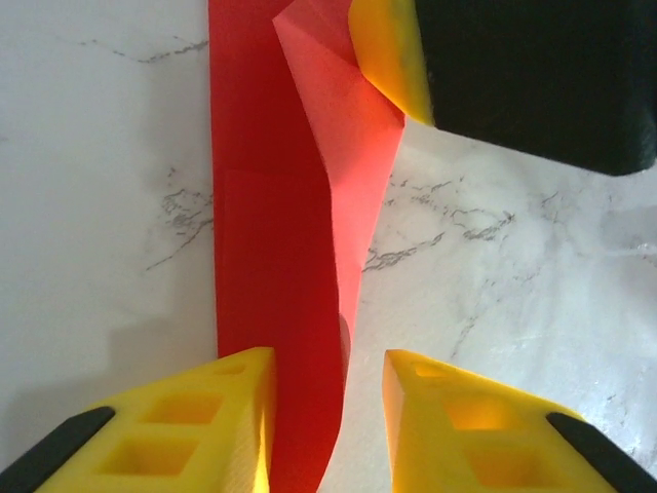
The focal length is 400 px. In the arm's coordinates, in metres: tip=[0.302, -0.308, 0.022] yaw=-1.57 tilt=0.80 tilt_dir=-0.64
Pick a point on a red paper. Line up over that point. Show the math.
Red paper: at (306, 136)
Going straight down, the gripper lands at: (312, 363)
Error right in the picture ≈ -0.005 m
Error up in the picture ≈ 0.058 m
Picture right, in the arm's axes = (cos(yaw), sin(yaw)) = (cos(-1.57), sin(-1.57)) = (0.001, -1.000)
Picture up, in the arm's axes = (-sin(yaw), cos(yaw)) = (1.000, 0.001)
Move = error right * picture right + error up * picture up = -0.005 * (0.001, -1.000) + 0.058 * (1.000, 0.001) = (0.058, 0.005) m
Target = tip + move = (0.302, -0.308) + (0.058, 0.005) = (0.360, -0.303) m
Distance to move = sqrt(0.058^2 + 0.005^2) = 0.058 m
Lined up to begin with (within 0.02 m)? 0.058 >= 0.02, so no
